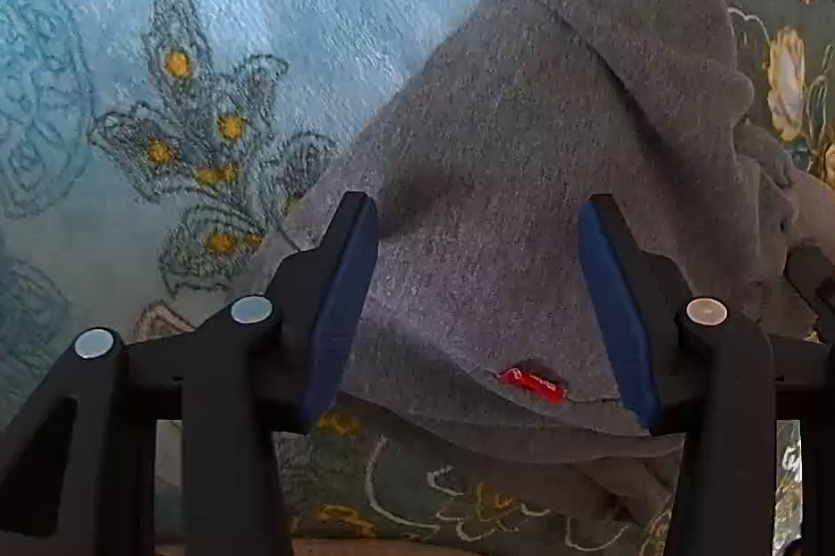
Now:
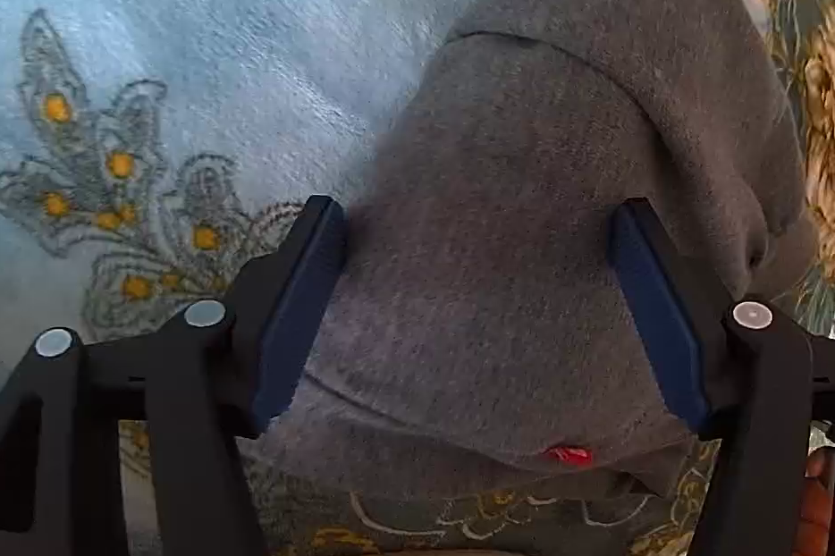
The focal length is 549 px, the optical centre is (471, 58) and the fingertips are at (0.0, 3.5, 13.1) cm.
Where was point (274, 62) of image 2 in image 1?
[385, 62]
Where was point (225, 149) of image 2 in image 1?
[330, 131]
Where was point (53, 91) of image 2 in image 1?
[177, 47]
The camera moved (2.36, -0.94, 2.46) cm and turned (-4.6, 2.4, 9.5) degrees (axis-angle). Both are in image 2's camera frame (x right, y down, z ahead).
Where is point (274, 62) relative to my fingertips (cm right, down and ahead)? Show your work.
In image 1: (385, 62)
Lens distortion: too large to triangulate
Depth ≈ 16.5 cm
Right of the camera ≈ -6.2 cm
Down from the camera ≈ 0.1 cm
Offset = (right, down, depth) - fingertips = (-6.2, 0.1, 16.5) - (0.0, 3.5, 13.1) = (-6.2, -3.4, 3.4) cm
If I closed now, would that point be between the fingertips? no
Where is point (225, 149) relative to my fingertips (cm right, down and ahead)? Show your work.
In image 1: (330, 131)
Lens distortion: too large to triangulate
Depth ≈ 15.3 cm
Right of the camera ≈ -7.4 cm
Down from the camera ≈ 2.8 cm
Offset = (right, down, depth) - fingertips = (-7.4, 2.8, 15.3) - (0.0, 3.5, 13.1) = (-7.4, -0.7, 2.2) cm
If I closed now, would that point be between the fingertips? no
